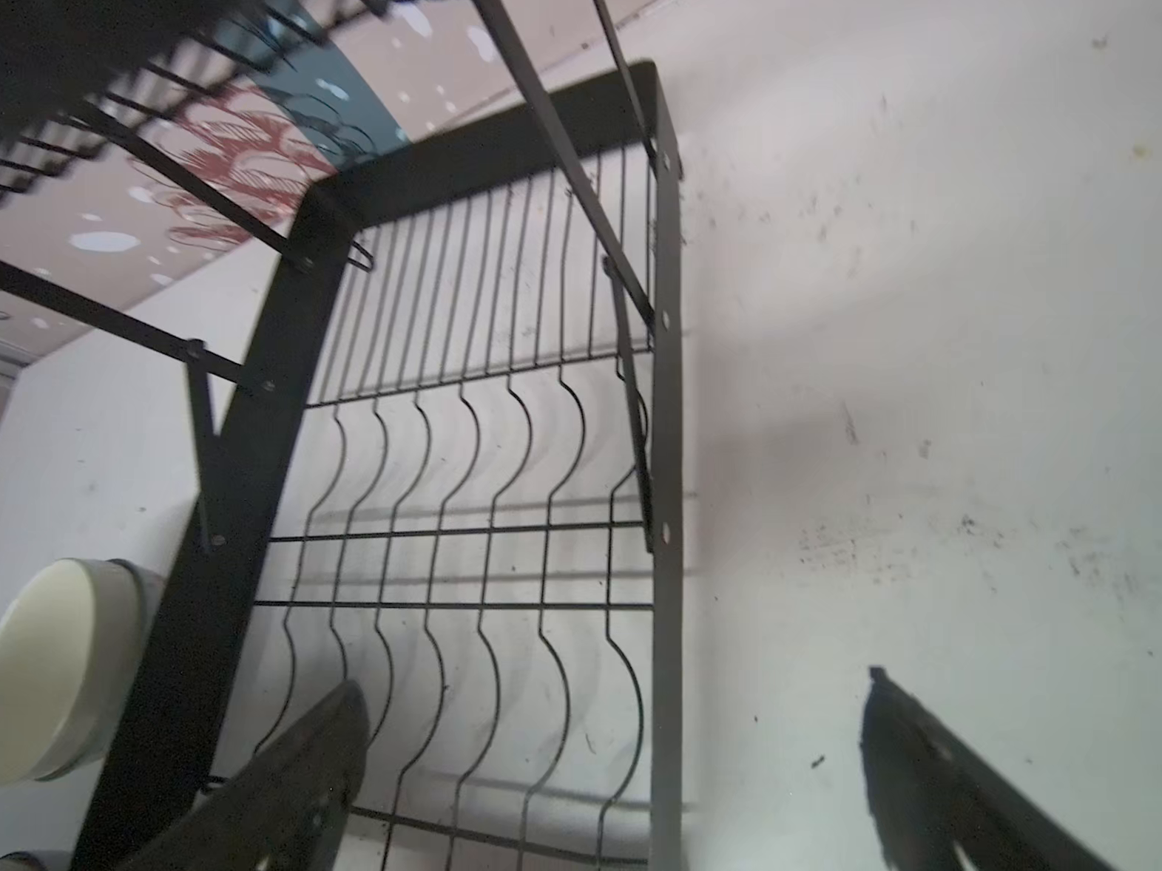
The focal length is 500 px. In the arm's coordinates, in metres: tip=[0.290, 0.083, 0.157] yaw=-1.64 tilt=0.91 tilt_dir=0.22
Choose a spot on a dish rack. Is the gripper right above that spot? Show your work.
Dish rack: at (435, 540)
Spot straight below the gripper: (730, 665)
Error right in the picture ≈ -0.162 m
Error up in the picture ≈ 0.062 m
Picture right, in the arm's axes = (cos(yaw), sin(yaw)) = (cos(-1.64), sin(-1.64)) = (-0.069, -0.998)
Picture up, in the arm's axes = (-sin(yaw), cos(yaw)) = (0.998, -0.069)
Move = error right · picture right + error up · picture up = -0.162 · (-0.069, -0.998) + 0.062 · (0.998, -0.069) = (0.073, 0.157) m
Goal = tip + move = (0.290, 0.083) + (0.073, 0.157) = (0.363, 0.240) m
Distance to move = √(0.073² + 0.157²) = 0.173 m
Lined up (within 0.02 m)? 0.173 ≥ 0.02, so no
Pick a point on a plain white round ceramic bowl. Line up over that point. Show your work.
Plain white round ceramic bowl: at (69, 638)
Spot straight below the gripper: (730, 665)
Error right in the picture ≈ -0.365 m
Error up in the picture ≈ 0.015 m
Picture right, in the arm's axes = (cos(yaw), sin(yaw)) = (cos(-1.64), sin(-1.64)) = (-0.069, -0.998)
Picture up, in the arm's axes = (-sin(yaw), cos(yaw)) = (0.998, -0.069)
Move = error right · picture right + error up · picture up = -0.365 · (-0.069, -0.998) + 0.015 · (0.998, -0.069) = (0.040, 0.363) m
Goal = tip + move = (0.290, 0.083) + (0.040, 0.363) = (0.330, 0.446) m
Distance to move = √(0.040² + 0.363²) = 0.365 m
Lined up already (within 0.02 m)? 0.365 ≥ 0.02, so no
